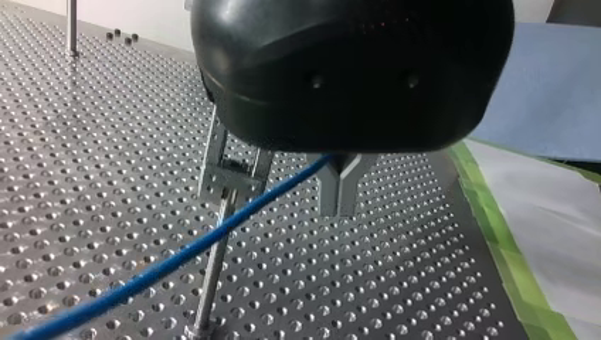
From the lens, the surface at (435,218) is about 0.475 m away.
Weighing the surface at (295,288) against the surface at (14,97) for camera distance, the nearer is the surface at (295,288).
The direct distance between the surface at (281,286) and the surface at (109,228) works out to 0.136 m.
